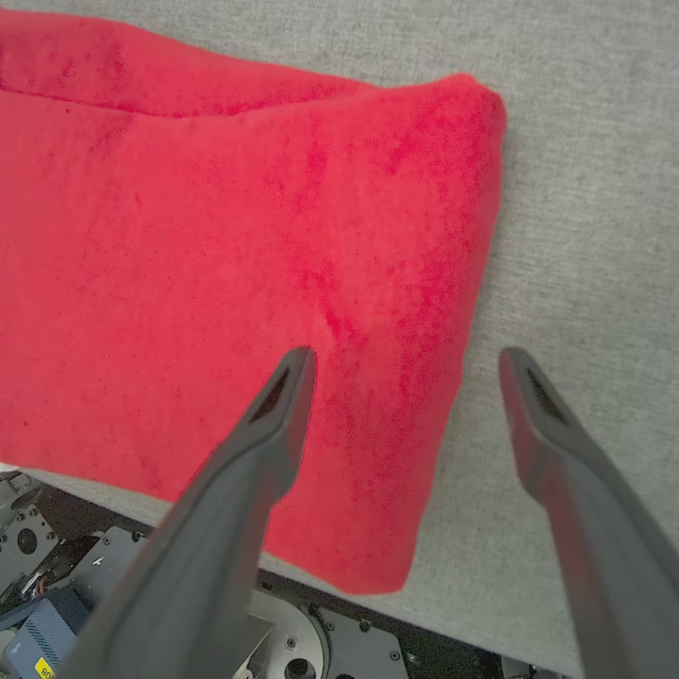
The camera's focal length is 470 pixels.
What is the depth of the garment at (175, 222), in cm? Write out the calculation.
Real size ≈ 15.7 cm
Opposite edges: (118, 486), (213, 54)
Apparent size = √((213 − 118)² + (486 − 54)²) = 442 px
Depth = focal length × real size / apparent size = 470 × 15.7 / 442 = 16.7 cm
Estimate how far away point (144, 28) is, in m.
0.178
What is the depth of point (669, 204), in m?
0.141
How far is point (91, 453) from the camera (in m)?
0.168
